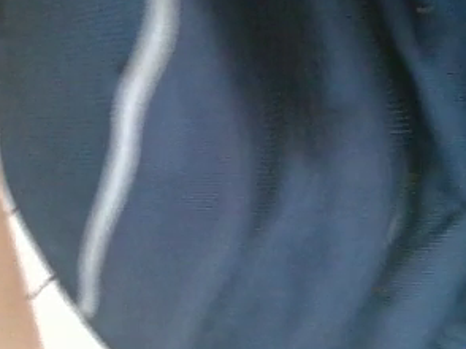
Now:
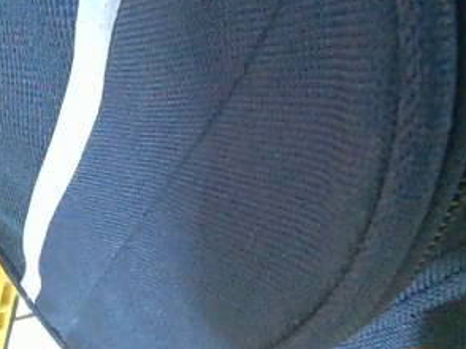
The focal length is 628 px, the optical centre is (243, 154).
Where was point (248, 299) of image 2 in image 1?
[184, 266]
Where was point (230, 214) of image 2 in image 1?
[172, 216]
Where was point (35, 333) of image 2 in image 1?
out of view
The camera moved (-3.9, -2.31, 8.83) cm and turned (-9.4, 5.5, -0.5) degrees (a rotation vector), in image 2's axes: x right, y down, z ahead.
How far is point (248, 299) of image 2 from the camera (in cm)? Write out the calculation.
Same point in image 1: (184, 266)
Lens distortion: small
Without the rotation = (184, 266) rotated by (9.4, -5.5, 0.5) degrees = (123, 162)
Disparity in y = 162 - 299 = -137 px
Pixels from centre = 162 - 154 = 8 px
Depth = (focal length * move down - pixels from centre * move ahead) / disparity = (628 * (-2.31) - 8 * 8.83) / (-137) = (-1450.68 - 70.64) / (-137) = -1521.32 / (-137) = 11.1 cm
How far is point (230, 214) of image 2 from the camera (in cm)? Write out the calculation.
Same point in image 1: (172, 216)
Lens distortion: small
Without the rotation = (172, 216) rotated by (9.4, -5.5, 0.5) degrees = (110, 112)
Disparity in x = 110 - 230 = -120 px
Pixels from centre = 110 - 243 = -133 px
Depth = (focal length * move right - pixels from centre * move ahead) / disparity = (628 * (-3.9) - (-133) * 8.83) / (-120) = (-2449.2 - (-1174.39)) / (-120) = -1274.81 / (-120) = 10.6 cm
